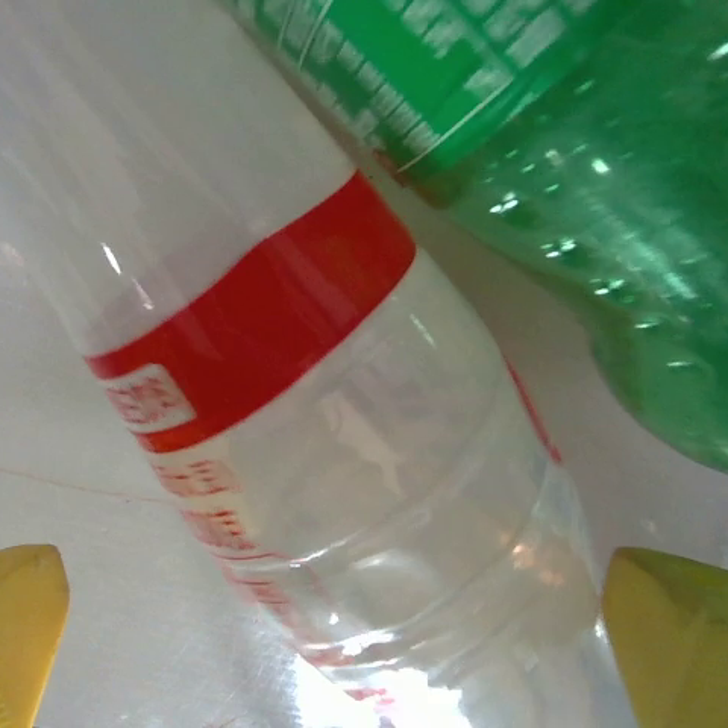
Operator: what side of the green bottle at (604, 197) is the gripper on, horizontally speaking, in this image? Answer in JSON.
Robot: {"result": "left"}
Operator: Would the red label at (285, 317) be close enough for the gripper fingertips to reach if they can move at most 9.1 centimeters in a straight line? Answer in JSON.
Robot: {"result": true}
